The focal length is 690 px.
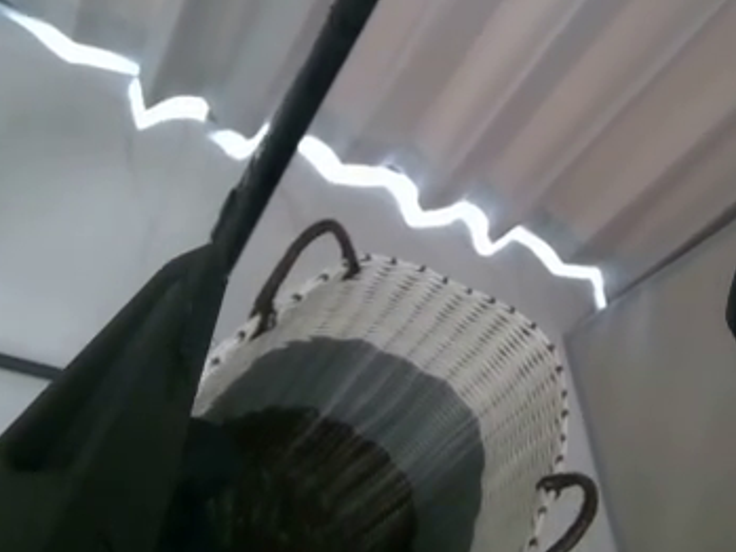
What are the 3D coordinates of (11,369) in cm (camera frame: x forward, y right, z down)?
(92.7, -46.0, 12.2)

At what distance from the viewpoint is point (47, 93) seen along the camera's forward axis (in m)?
1.191

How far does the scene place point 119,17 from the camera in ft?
4.180

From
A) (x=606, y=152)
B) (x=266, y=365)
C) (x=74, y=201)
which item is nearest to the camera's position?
(x=266, y=365)

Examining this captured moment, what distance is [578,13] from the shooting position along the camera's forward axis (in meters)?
1.174

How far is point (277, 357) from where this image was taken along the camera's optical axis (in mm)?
788

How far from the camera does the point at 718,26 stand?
1181mm

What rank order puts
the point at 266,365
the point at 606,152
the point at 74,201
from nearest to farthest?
the point at 266,365, the point at 74,201, the point at 606,152

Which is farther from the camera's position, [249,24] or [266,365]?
[249,24]

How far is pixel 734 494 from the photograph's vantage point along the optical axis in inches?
43.89

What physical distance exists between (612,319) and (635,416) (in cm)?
23.6

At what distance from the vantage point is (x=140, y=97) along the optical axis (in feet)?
4.193

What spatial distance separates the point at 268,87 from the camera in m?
1.296

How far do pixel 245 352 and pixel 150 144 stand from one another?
71.2 centimetres

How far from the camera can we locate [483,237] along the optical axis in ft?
5.102

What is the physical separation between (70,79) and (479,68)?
28.76 inches

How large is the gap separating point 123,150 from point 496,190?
2.536ft

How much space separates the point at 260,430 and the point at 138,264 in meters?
0.372

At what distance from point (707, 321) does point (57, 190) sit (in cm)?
117.1

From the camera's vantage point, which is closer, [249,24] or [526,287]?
[249,24]

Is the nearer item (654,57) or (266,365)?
(266,365)

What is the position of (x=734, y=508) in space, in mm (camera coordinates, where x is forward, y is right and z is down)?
(1106, 623, 396)

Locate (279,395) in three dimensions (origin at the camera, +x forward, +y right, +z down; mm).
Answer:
(872, -108, 149)
